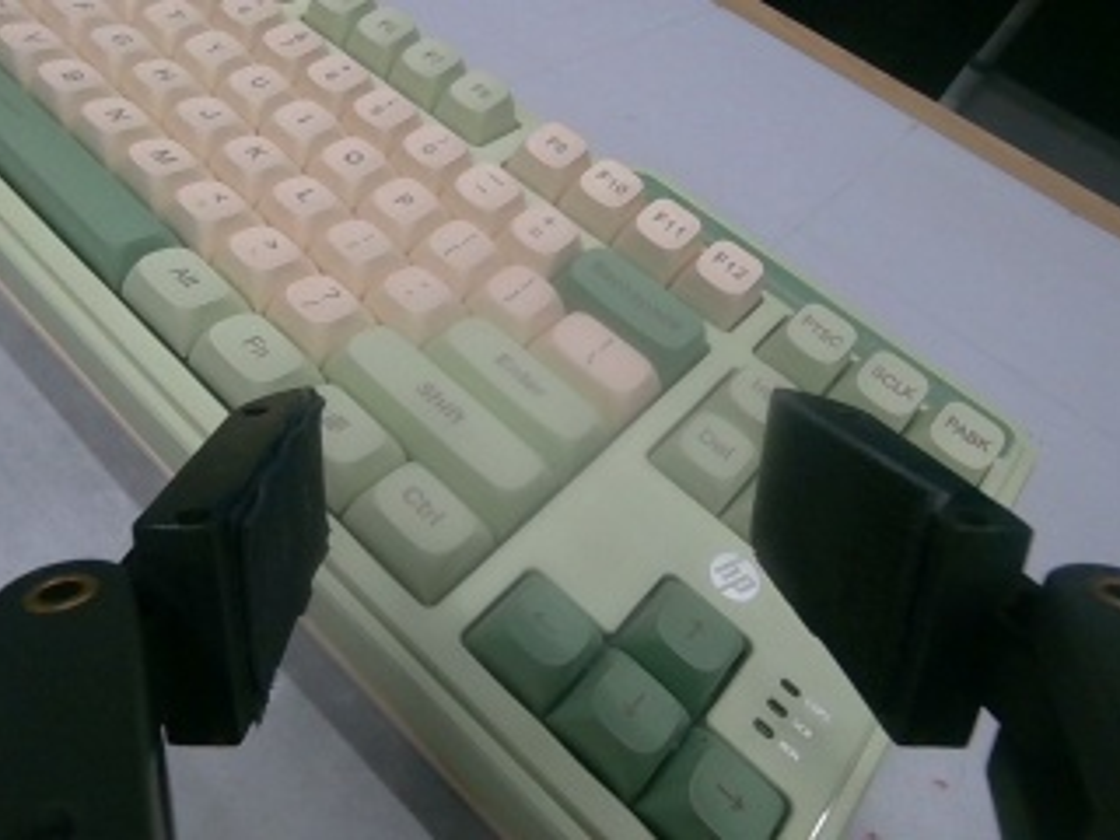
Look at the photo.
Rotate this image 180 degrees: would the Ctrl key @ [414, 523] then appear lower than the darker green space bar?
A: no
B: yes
A
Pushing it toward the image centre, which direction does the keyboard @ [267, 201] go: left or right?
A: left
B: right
B
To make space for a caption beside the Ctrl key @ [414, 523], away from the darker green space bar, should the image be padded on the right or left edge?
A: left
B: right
B
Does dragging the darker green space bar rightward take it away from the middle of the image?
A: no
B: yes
A
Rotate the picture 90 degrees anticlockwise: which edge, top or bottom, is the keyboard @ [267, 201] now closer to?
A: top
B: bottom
B
